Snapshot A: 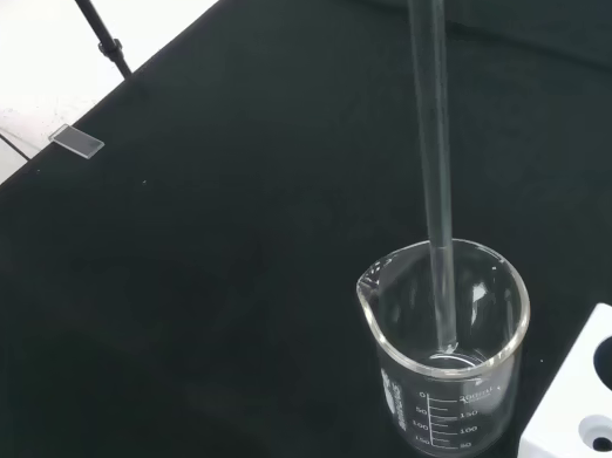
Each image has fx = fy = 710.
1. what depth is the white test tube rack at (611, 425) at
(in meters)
0.275 m
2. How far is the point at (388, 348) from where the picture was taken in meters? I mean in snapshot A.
0.299 m
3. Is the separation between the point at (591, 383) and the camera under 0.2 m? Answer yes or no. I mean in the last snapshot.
no
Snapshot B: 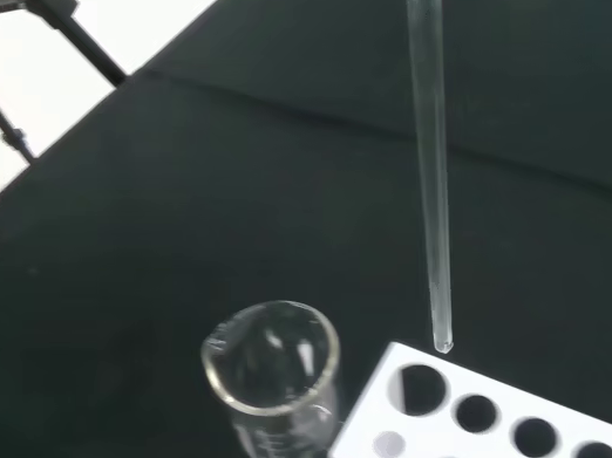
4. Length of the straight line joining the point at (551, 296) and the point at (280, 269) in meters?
0.197 m
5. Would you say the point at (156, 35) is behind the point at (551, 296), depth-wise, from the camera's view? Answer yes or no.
yes
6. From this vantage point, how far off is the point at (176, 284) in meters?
0.552 m
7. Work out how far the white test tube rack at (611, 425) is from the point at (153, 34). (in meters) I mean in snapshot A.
1.664 m
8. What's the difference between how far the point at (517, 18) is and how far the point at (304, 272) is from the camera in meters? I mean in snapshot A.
0.124 m
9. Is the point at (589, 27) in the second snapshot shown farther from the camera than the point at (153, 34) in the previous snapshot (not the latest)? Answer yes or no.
no
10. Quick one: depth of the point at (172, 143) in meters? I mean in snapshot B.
0.670 m
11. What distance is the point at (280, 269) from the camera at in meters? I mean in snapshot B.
0.546 m
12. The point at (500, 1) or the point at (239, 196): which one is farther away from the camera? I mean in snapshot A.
the point at (500, 1)
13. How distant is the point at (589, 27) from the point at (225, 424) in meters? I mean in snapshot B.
0.518 m
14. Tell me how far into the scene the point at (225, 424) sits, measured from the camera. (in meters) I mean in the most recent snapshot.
0.465 m
